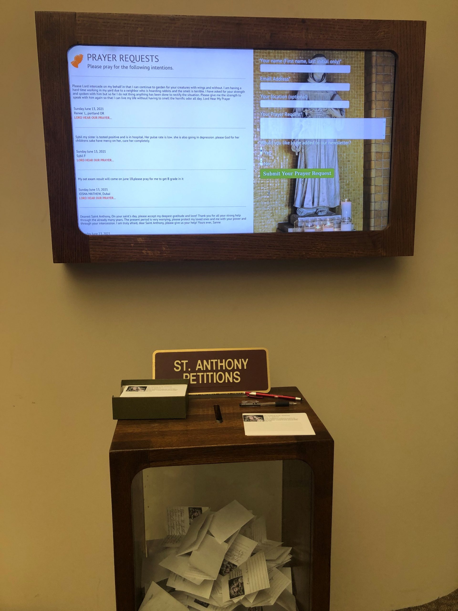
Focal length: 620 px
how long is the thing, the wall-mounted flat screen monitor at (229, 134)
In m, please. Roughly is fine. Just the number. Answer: 1.0
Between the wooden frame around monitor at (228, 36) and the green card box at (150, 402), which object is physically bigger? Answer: wooden frame around monitor
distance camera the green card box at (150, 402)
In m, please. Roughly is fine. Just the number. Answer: 1.4
